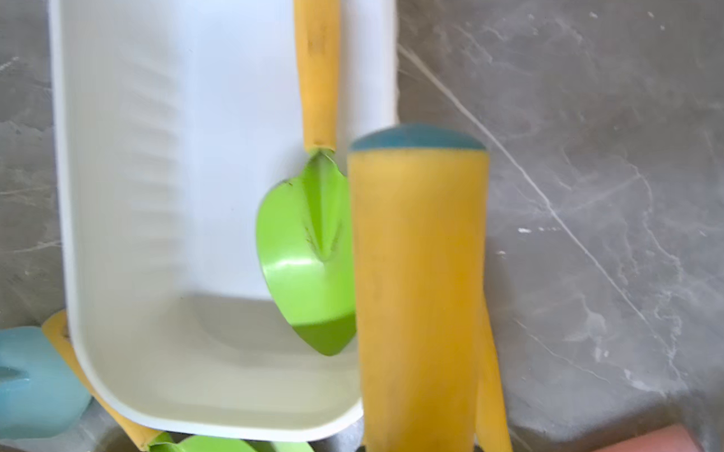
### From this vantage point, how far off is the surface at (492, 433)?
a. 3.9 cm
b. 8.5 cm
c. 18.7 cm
c

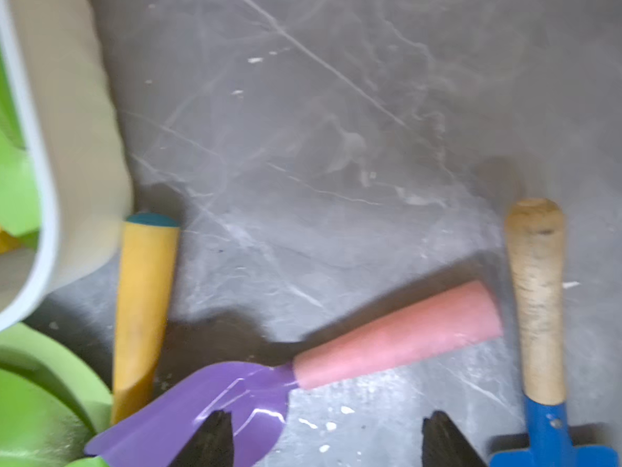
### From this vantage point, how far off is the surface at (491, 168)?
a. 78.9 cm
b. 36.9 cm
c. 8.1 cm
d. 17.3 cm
d

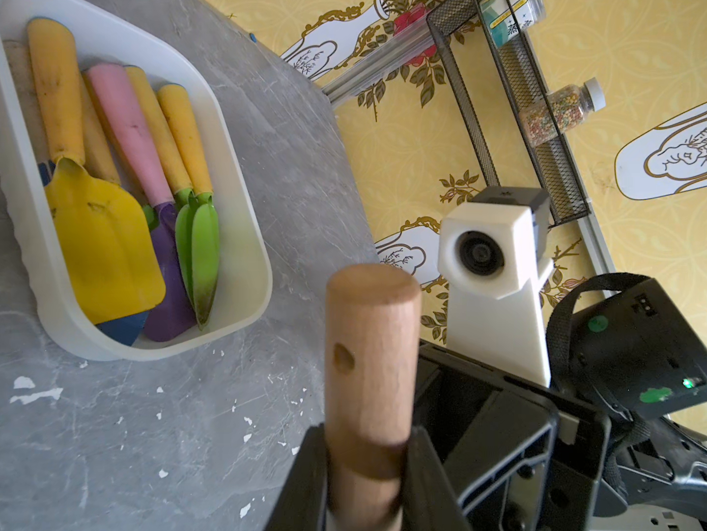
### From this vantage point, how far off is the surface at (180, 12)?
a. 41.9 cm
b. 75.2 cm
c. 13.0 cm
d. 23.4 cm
a

